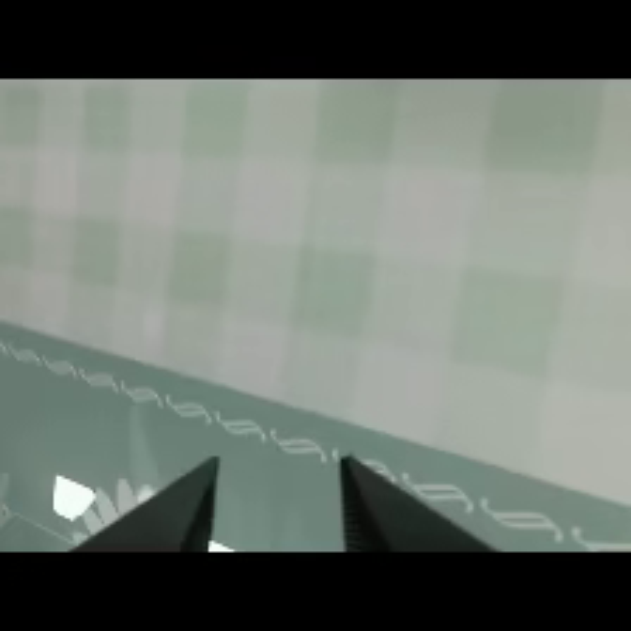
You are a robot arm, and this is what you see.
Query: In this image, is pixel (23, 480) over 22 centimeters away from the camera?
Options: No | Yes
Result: Yes
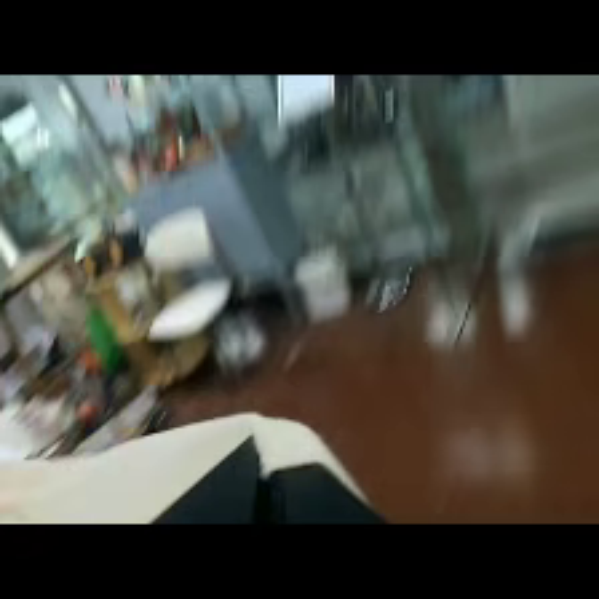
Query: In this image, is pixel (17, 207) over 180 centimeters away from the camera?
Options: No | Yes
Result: Yes
